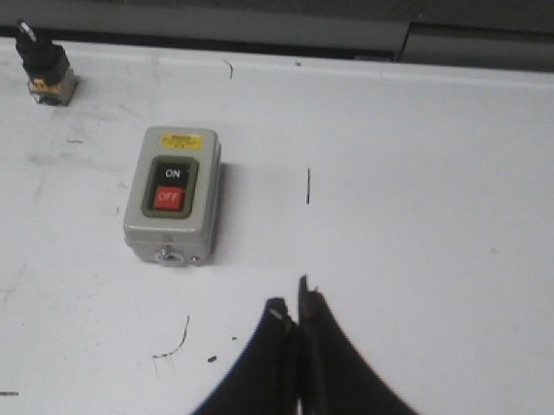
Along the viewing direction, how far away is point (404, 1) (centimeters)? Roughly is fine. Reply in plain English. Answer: The camera is separated from point (404, 1) by 43 cm.
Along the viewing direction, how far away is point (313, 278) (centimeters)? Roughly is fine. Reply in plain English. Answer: The camera is separated from point (313, 278) by 36 cm.
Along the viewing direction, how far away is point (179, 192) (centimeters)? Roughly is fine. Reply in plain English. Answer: The camera is separated from point (179, 192) by 34 cm.
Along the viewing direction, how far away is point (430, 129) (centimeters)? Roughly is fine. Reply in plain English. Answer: The camera is separated from point (430, 129) by 45 cm.
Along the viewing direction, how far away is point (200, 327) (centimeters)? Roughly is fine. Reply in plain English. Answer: The camera is separated from point (200, 327) by 34 cm.
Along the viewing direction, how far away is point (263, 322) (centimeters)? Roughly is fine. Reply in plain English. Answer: The camera is separated from point (263, 322) by 10 cm.
